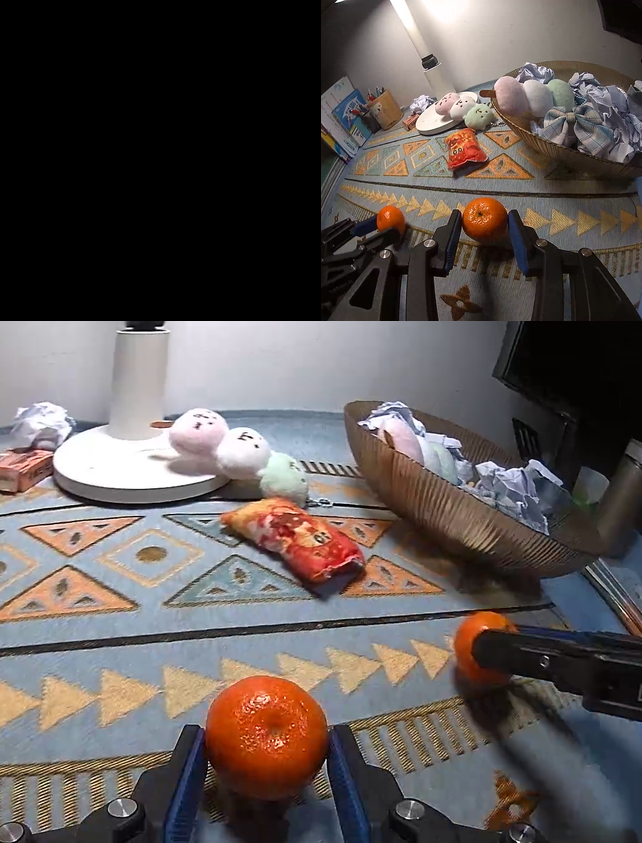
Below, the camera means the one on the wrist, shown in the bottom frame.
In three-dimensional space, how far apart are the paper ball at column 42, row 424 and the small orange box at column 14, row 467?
5cm
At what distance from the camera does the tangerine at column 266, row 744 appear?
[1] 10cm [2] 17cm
[1] 10cm
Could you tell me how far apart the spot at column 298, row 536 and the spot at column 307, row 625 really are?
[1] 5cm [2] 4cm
[1] 5cm
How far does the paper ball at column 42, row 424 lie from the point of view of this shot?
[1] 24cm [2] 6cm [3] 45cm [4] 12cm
[1] 24cm
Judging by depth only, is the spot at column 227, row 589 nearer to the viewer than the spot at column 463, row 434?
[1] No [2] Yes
[2] Yes
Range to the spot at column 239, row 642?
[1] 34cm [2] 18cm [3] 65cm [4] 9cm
[2] 18cm
